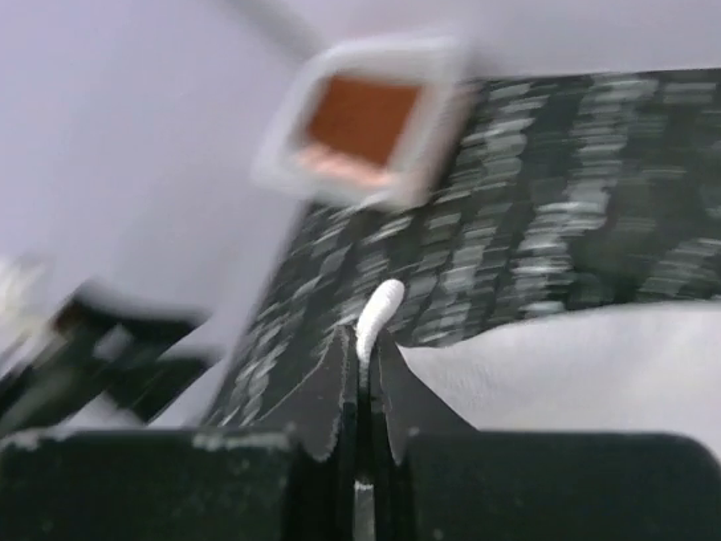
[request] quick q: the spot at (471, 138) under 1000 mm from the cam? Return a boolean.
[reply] true
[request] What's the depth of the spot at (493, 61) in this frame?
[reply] Its depth is about 76.5 cm.
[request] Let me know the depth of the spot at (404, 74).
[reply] Roughly 86.2 cm.
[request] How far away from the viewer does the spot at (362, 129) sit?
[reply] That's 88.9 cm.
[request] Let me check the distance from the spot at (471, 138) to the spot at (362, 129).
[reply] Roughly 20.4 cm.
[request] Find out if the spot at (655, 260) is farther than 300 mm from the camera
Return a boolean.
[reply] true
